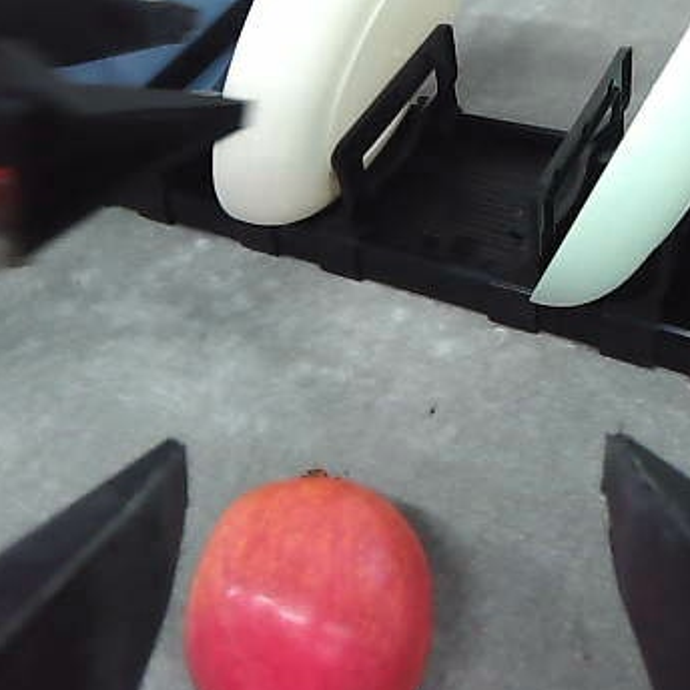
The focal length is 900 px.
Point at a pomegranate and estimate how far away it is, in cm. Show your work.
Pixel: (309, 602)
Edges: (189, 602), (434, 602)
Size in pixels = 434 - 189 = 245 px
True size ≈ 7.4 cm
Distance = focal length × true size / size in pixels = 900 × 7.4 / 245 = 27.2 cm
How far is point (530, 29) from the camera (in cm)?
55.9
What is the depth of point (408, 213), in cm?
45.3
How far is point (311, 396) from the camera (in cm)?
39.4
